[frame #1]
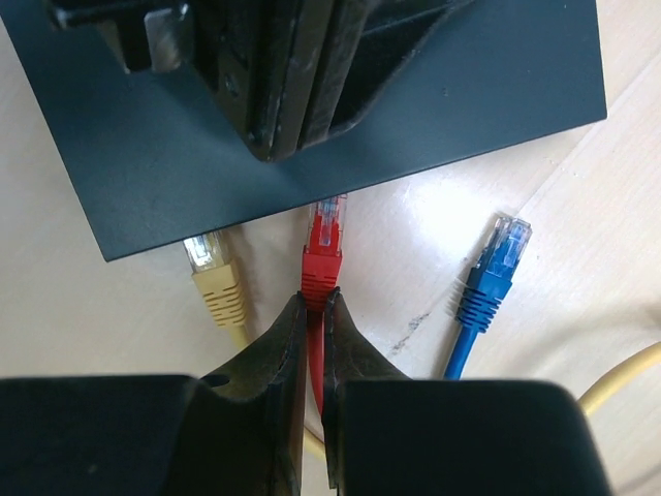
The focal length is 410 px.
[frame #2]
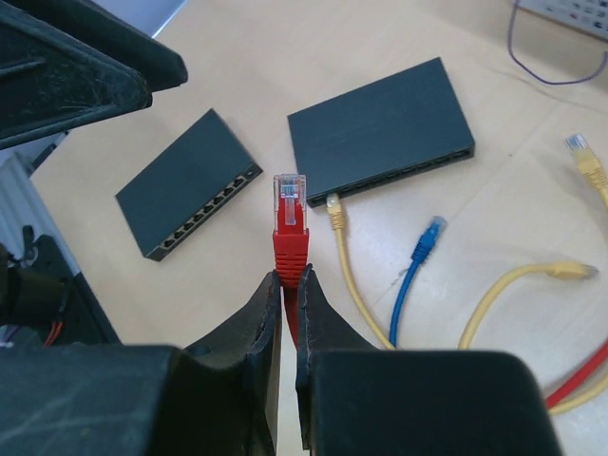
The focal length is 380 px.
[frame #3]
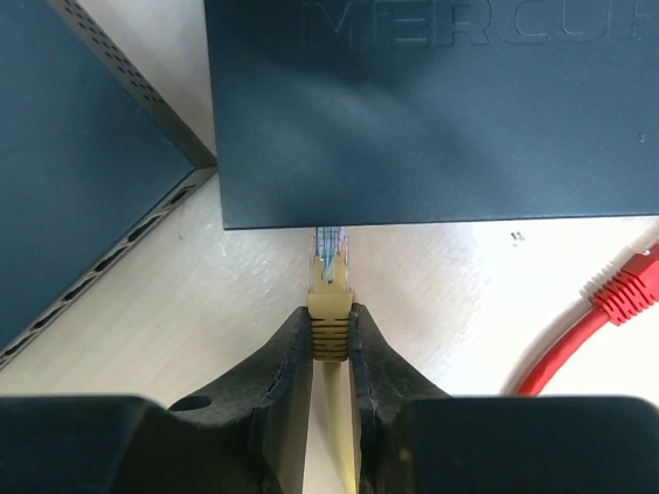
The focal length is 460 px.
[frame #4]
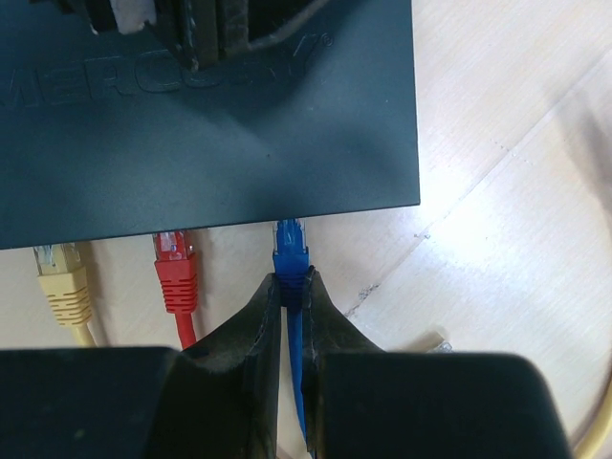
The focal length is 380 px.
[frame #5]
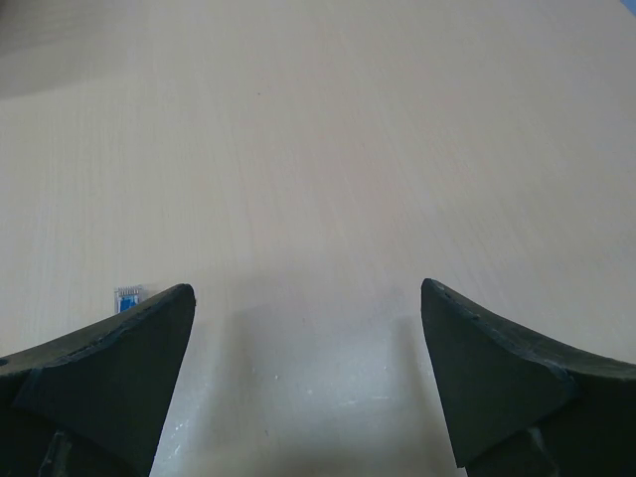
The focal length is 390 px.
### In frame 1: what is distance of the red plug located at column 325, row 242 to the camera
5.5 inches from the camera.

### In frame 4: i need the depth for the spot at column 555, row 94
Maybe 5.6 inches.

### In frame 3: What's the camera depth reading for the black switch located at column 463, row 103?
It's 4.6 inches away.

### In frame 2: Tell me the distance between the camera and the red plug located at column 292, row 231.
About 5.5 inches from the camera.

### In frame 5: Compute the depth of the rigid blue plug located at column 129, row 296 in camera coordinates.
Roughly 6.8 inches from the viewpoint.

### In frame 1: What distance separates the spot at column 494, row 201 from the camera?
Close to 6.0 inches.

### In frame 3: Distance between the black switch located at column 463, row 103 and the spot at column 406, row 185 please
~1.0 inches

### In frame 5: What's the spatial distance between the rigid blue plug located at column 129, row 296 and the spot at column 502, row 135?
roughly 8.1 inches

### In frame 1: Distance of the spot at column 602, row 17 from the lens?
Roughly 5.6 inches.

